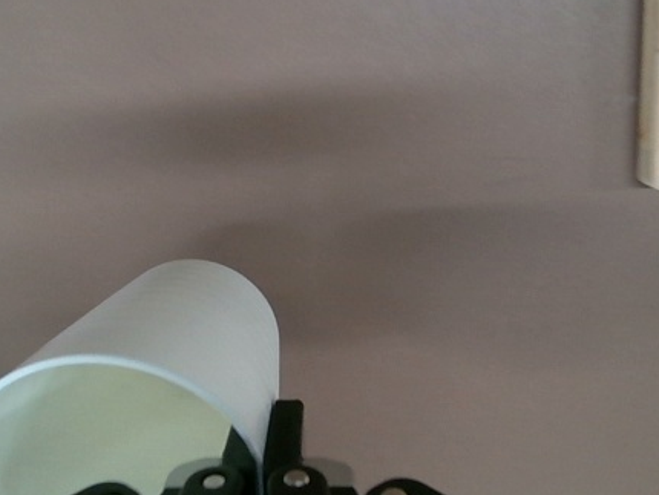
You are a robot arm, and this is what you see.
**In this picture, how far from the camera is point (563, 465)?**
Approximately 0.298 metres.

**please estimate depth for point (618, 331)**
Approximately 0.272 metres.

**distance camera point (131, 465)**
Approximately 0.181 metres.

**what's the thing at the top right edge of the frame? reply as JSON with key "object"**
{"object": "light wooden piece, mostly out of frame"}

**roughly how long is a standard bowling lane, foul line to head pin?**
About 18.3 m (60 ft)

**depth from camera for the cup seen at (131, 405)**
Approximately 0.192 metres.

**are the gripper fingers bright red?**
No, they're black

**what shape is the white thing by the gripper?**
Hollow and cylindrical, like a tube or cup

